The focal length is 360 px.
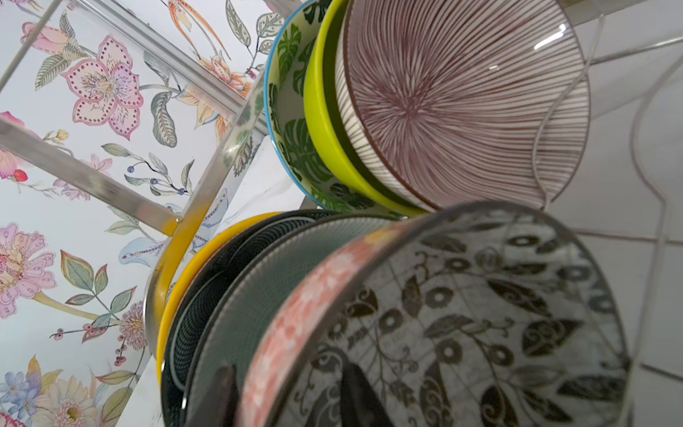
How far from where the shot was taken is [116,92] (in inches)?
24.35

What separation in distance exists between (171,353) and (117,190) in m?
0.098

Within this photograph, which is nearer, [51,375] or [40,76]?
[40,76]

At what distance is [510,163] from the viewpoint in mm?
174

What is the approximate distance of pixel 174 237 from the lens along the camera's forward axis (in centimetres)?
20.0

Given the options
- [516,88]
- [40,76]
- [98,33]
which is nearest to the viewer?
[516,88]

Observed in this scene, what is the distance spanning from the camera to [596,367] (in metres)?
0.122

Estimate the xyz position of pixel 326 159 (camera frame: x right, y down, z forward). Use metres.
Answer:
(-0.008, -0.025, 0.174)

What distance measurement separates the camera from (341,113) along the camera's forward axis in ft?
0.475

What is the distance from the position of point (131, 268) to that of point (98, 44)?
0.408m

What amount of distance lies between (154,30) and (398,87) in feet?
2.097

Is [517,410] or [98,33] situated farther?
[98,33]

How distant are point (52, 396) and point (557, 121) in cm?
82.3

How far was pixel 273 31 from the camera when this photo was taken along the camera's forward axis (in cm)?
49.3

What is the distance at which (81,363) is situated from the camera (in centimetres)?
62.4

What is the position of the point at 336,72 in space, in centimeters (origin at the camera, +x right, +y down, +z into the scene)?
(-0.3, -5.3, 14.1)

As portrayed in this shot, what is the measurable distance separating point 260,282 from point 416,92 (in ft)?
0.426

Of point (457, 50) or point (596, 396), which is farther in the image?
point (457, 50)

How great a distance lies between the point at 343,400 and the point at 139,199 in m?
0.155

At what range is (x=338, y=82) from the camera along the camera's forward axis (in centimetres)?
13.9

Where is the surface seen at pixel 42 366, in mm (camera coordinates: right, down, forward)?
(-532, 255, 588)

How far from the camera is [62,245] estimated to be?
591 millimetres

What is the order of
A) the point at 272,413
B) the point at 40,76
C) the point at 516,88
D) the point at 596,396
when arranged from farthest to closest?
the point at 40,76
the point at 516,88
the point at 596,396
the point at 272,413
